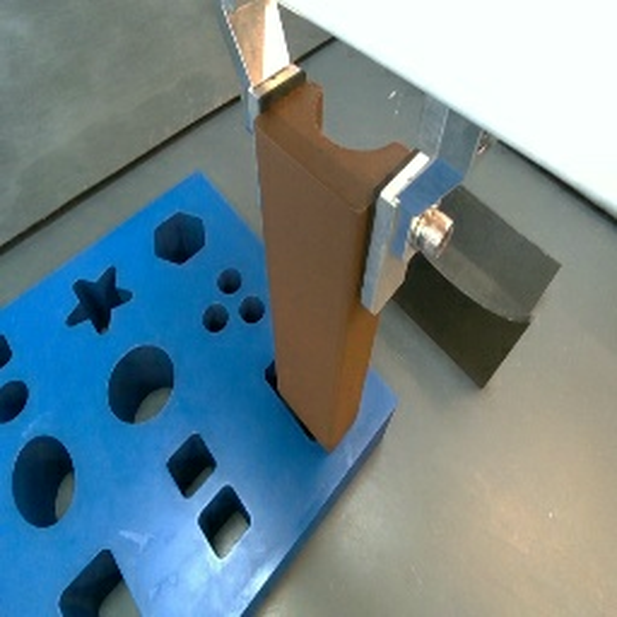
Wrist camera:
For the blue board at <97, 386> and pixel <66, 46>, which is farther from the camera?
pixel <66, 46>
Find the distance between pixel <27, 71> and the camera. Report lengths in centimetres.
31.8 cm
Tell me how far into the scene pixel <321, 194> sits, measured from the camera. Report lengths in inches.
4.7 in
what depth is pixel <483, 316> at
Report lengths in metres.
0.271 m
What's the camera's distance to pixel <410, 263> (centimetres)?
30.5 cm
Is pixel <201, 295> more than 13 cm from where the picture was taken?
yes
